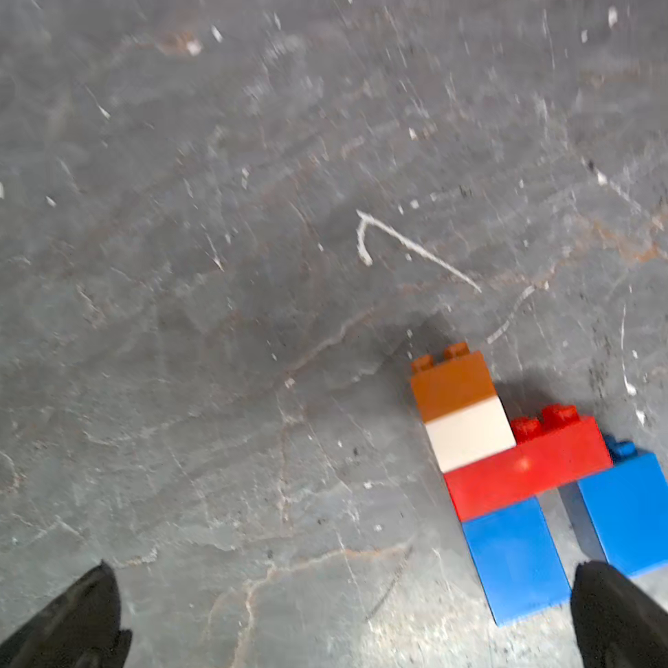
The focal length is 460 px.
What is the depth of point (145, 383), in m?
0.232
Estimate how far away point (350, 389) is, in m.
0.221
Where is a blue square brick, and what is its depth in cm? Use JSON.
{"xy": [514, 554], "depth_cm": 17.8}
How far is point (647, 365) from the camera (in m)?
0.209
